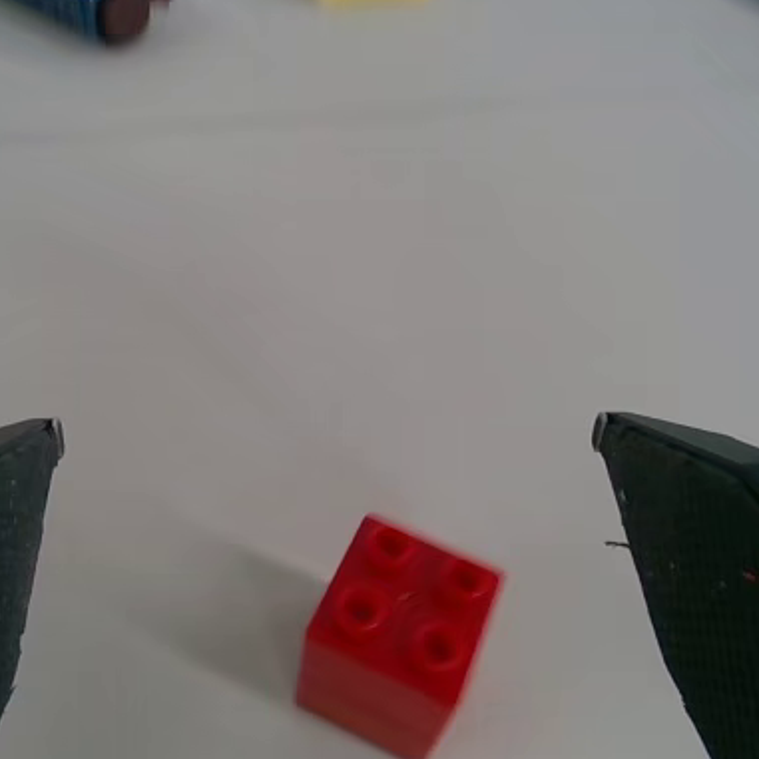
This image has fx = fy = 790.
Input: Determine the physical width of the red plastic studded block at (x=401, y=636). (in meters) Digits only.
Output: 0.031
Input: In the real world, how long is the red plastic studded block at (x=401, y=636) (meters)? Digits only.
Output: 0.044
Input: Range to the red plastic studded block at (x=401, y=636) (meters)? Digits only.
Output: 0.150
